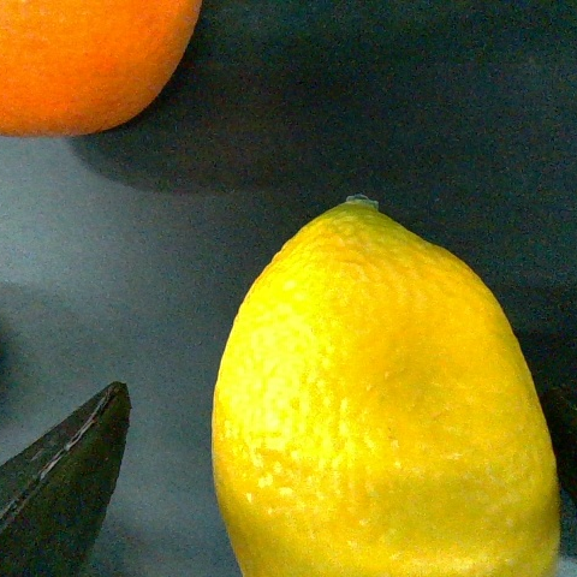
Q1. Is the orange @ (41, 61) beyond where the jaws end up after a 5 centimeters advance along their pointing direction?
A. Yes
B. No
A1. B. No

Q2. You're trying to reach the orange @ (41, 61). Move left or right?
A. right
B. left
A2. B. left

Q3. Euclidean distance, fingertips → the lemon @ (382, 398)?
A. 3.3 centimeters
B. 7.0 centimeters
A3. A. 3.3 centimeters

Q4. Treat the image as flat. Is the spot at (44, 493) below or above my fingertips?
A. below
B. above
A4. A. below

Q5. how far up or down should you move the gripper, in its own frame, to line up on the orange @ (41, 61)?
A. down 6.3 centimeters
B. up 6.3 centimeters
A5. B. up 6.3 centimeters

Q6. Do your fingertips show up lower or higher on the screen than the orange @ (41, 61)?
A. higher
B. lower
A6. B. lower

